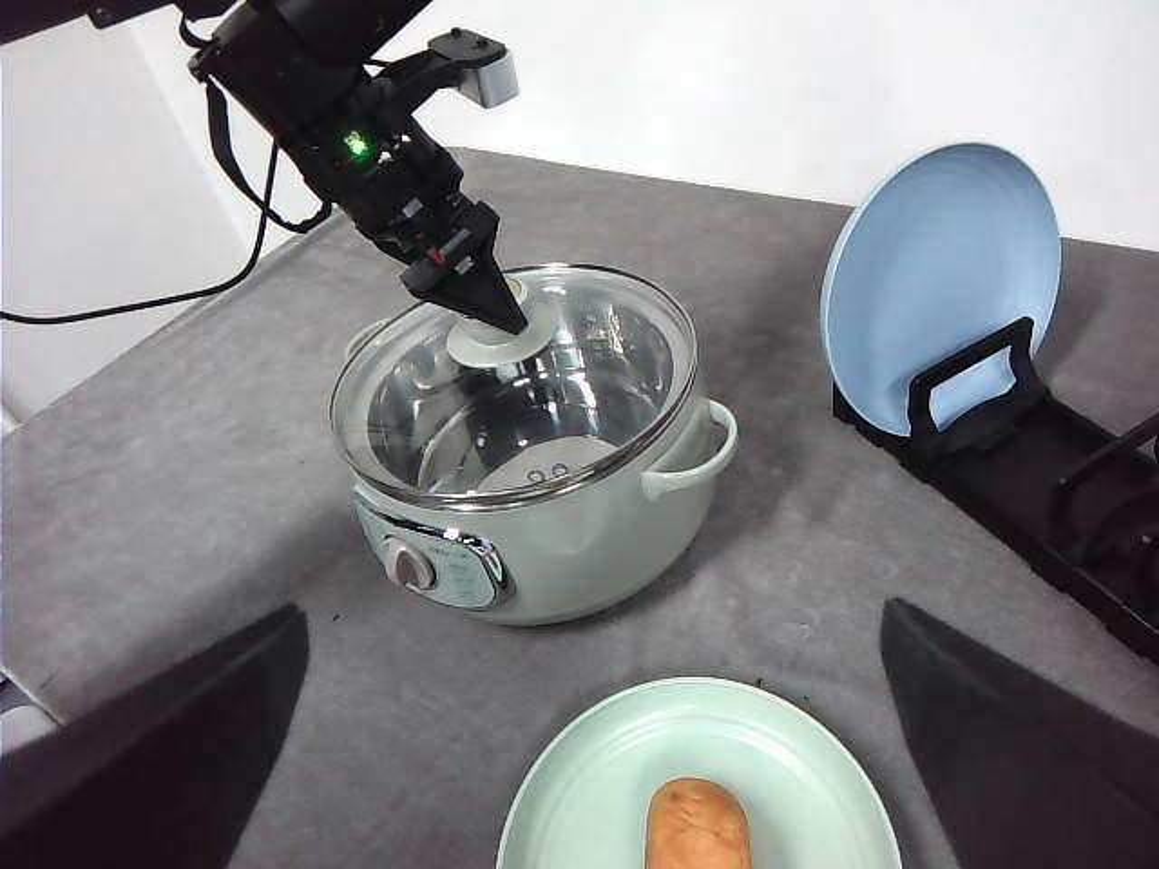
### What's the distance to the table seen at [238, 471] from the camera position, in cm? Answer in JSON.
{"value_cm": 72}

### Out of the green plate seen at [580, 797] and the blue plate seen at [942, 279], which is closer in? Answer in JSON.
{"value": "green plate"}

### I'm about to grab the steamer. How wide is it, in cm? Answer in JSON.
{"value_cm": 23}

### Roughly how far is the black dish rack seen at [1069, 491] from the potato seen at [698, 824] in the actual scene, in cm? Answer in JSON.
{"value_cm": 29}

